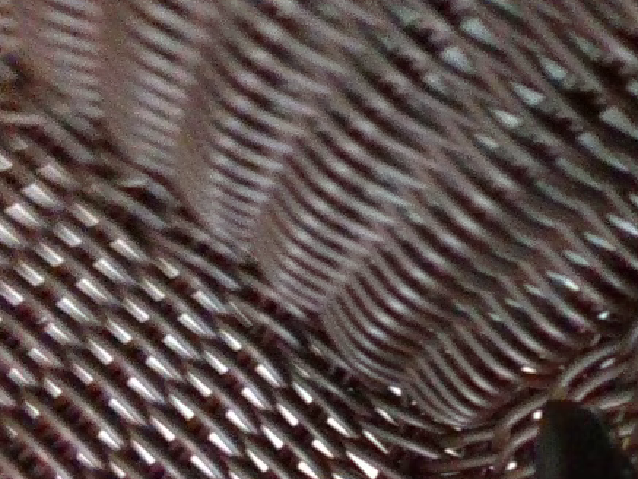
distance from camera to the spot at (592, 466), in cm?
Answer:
Roughly 10.4 centimeters.
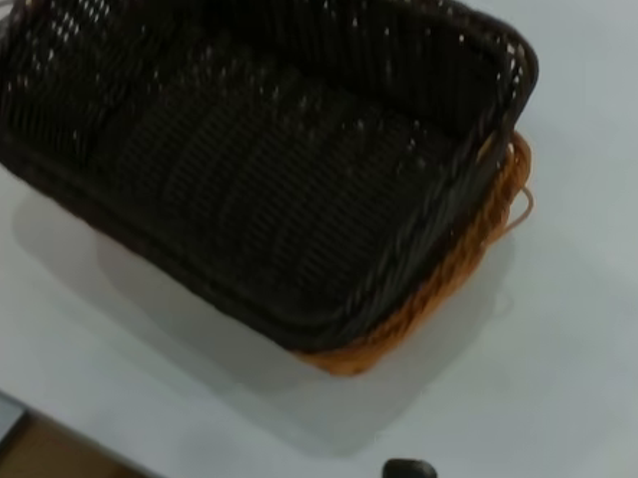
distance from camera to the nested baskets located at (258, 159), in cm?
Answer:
Roughly 58.5 centimeters.
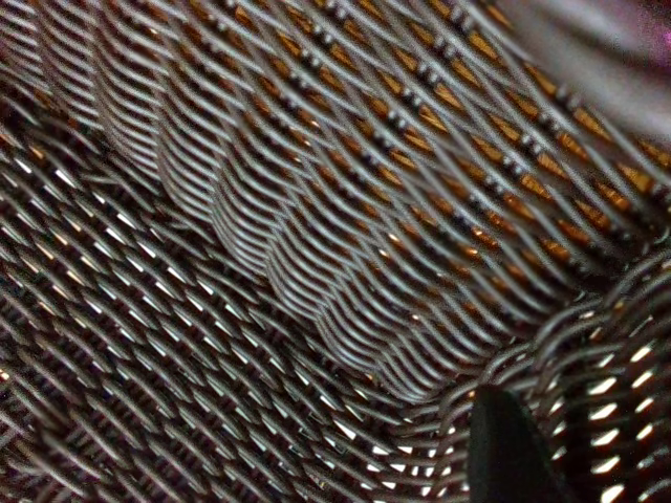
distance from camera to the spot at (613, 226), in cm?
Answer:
Roughly 15.4 centimeters.
